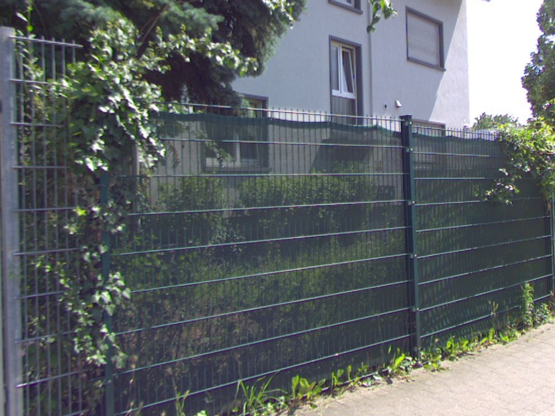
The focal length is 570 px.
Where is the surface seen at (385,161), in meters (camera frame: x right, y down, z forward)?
(0.82, -0.34, 4.28)

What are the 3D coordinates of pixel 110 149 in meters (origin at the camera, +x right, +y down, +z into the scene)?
(-0.88, -0.30, 3.00)

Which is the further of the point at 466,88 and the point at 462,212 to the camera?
the point at 466,88

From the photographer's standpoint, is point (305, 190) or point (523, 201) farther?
point (523, 201)

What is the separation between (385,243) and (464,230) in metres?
1.06

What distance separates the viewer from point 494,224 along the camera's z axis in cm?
528

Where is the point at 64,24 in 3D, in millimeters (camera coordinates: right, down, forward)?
(-1253, -1041, 3303)

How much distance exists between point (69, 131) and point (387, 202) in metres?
2.40

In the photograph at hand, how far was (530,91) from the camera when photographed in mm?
26021

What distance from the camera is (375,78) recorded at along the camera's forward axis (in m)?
14.2

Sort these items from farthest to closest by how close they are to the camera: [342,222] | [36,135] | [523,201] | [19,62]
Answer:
1. [523,201]
2. [342,222]
3. [19,62]
4. [36,135]

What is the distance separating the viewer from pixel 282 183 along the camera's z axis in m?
3.70

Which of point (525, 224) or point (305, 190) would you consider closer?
point (305, 190)

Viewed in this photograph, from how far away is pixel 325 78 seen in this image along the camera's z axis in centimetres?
1284

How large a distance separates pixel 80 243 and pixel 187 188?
2.17ft

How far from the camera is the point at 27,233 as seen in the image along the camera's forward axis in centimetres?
276

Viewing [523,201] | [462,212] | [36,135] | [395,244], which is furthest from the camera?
[523,201]

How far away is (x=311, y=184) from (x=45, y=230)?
167 cm

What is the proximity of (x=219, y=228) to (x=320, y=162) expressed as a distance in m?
0.90

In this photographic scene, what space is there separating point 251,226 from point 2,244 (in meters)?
1.40

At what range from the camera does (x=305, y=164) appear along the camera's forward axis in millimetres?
3800

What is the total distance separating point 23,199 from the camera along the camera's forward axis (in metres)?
3.23

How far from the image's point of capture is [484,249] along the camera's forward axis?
5113 millimetres
